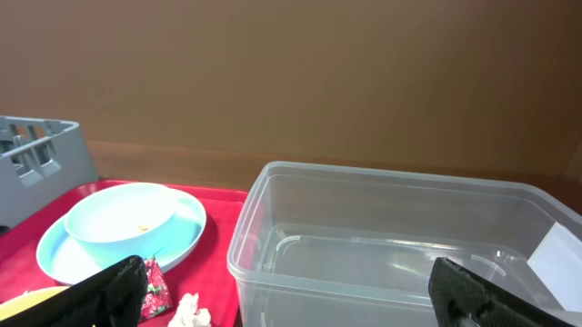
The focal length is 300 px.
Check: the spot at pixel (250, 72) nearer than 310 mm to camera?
No
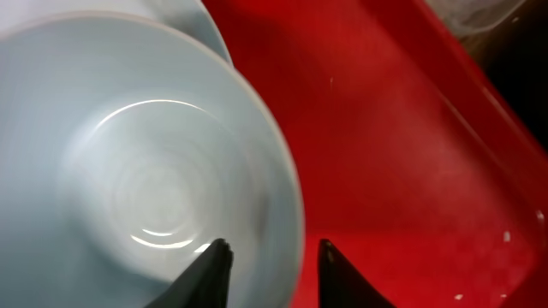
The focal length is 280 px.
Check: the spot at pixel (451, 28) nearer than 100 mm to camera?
No
